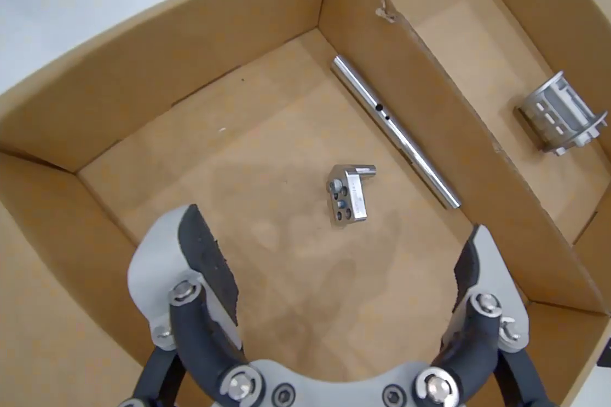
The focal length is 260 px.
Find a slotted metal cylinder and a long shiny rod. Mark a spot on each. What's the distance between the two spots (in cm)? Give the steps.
Slotted metal cylinder: pixel (560, 115), depth ≈ 21.8 cm
Long shiny rod: pixel (395, 129), depth ≈ 20.3 cm
Gap across the image ≈ 15.1 cm
Depth gap = 21.8 - 20.3 = 1.5 cm
Total distance = √(gap across the image² + depth gap²) = √(15.1² + 1.5²) = 15.2 cm
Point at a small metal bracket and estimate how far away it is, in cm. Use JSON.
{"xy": [351, 192], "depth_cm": 17.3}
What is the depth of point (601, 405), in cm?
24.4
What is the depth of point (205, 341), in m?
0.07
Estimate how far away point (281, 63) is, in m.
0.20
